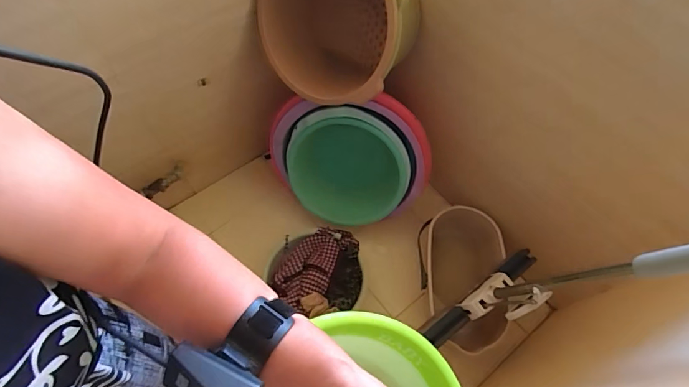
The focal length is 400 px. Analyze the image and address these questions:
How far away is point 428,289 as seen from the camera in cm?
121.3

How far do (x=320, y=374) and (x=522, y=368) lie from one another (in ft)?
3.114

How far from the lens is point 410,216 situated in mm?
1332

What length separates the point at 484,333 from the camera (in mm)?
1028

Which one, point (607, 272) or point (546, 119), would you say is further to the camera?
point (546, 119)

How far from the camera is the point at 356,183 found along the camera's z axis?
1260 mm

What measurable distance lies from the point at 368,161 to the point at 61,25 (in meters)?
0.784

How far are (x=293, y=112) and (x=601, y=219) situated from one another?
34.97 inches

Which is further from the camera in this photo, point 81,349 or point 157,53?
point 157,53

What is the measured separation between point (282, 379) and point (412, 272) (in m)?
0.996

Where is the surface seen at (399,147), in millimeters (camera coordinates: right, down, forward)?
(163, -136, 1176)

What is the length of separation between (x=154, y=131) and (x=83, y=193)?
0.970 metres

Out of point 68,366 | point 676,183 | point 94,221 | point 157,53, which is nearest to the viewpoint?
point 94,221

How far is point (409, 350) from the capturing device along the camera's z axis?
1.944 feet

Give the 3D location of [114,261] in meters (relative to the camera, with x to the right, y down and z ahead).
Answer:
(-0.166, 0.049, 0.293)

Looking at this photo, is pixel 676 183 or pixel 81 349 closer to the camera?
pixel 81 349

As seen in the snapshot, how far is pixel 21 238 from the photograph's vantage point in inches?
9.39

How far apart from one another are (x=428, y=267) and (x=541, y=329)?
0.380m

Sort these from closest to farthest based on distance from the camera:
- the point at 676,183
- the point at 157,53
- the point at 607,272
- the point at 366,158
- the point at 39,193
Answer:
the point at 39,193 → the point at 607,272 → the point at 676,183 → the point at 157,53 → the point at 366,158

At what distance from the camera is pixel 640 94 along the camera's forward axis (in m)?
0.794

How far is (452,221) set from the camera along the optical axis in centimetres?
126.0

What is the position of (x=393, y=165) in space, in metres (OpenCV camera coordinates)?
(0.151, -0.086, 1.209)

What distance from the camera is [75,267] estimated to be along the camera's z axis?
0.922 ft
